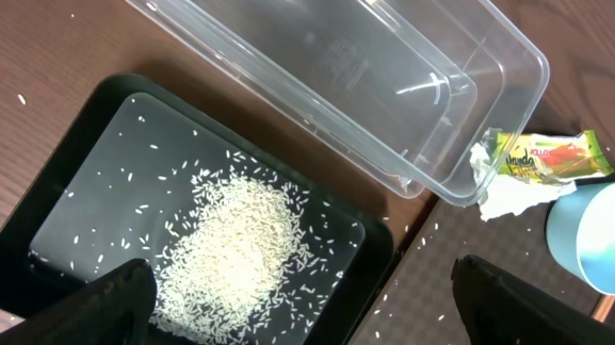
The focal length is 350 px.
Of the two upright gridlines in a rule-of-thirds overlay, which one, left or right, is more distant from the light blue bowl at column 577, row 222? Answer: Left.
Moving the light blue bowl at column 577, row 222 away from the photo's centre by pushing: which side is the pusher on, left or right? Answer: Left.
